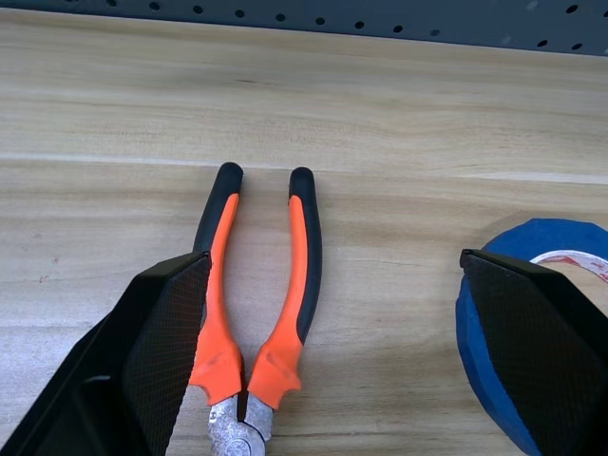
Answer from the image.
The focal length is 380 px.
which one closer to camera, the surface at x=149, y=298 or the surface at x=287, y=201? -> surface at x=149, y=298
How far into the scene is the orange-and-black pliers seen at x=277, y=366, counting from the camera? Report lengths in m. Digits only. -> 0.142
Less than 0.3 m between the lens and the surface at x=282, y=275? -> yep
